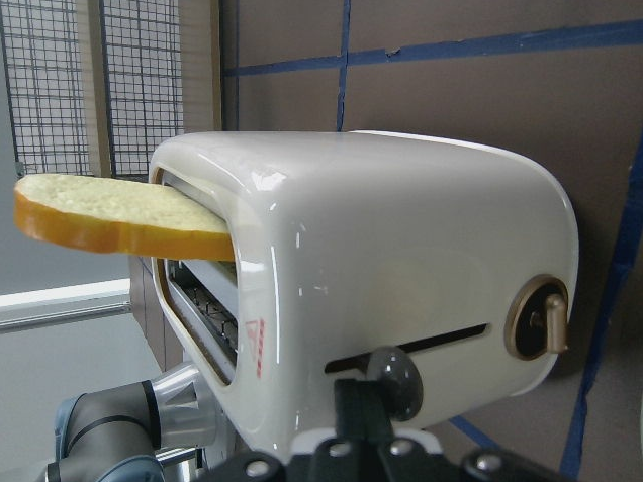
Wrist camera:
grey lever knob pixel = [393, 376]
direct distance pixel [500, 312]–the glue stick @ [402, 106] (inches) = can't see any glue stick
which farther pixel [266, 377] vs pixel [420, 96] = pixel [420, 96]
